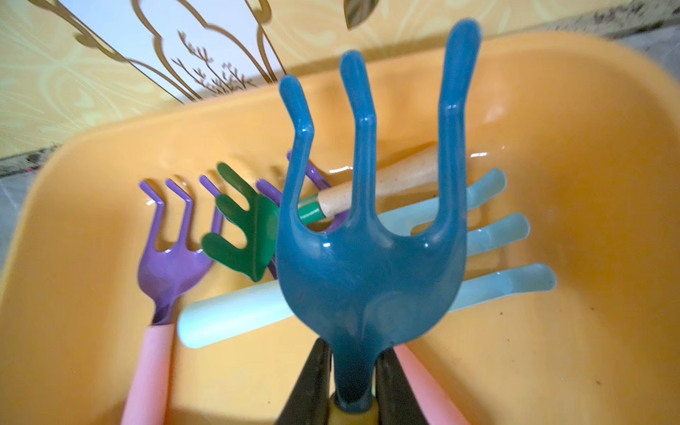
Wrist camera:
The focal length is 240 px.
Do you think point x=144, y=301 or point x=91, y=149 is closer to the camera?
point x=91, y=149
How far does the camera sit from point x=105, y=237? Give it in m. Leave out the unit.
0.189
What's the camera's distance to point x=94, y=78? Give it in m. Leave out the unit.
0.219
Report the depth value at point x=236, y=165. Give it in m. Leave out the unit.
0.189
How far is point x=612, y=370 from me, looking through this camera? Give it in m. Leave out the unit.
0.119
i need the depth for point x=131, y=409
Give it in m. Leave out the unit.
0.158
Using depth, how far is point x=236, y=165 from point x=612, y=370? Give it in m. Leave out the unit.
0.256
